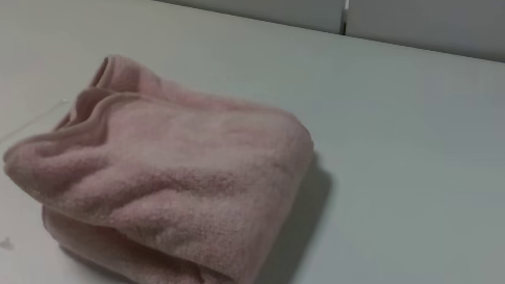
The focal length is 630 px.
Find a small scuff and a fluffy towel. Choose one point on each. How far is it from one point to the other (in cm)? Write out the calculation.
Small scuff: pixel (4, 244), depth ≈ 46.1 cm
Fluffy towel: pixel (163, 182), depth ≈ 42.1 cm
Difference in the image plane ≈ 13.1 cm
Depth difference = 46.1 - 42.1 = 4.0 cm
Straight-line distance = √(difference in the image plane² + depth difference²) = √(13.1² + 4.0²) = 13.7 cm
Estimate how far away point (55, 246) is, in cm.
46.4
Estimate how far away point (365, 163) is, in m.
0.549
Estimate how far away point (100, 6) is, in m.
0.701
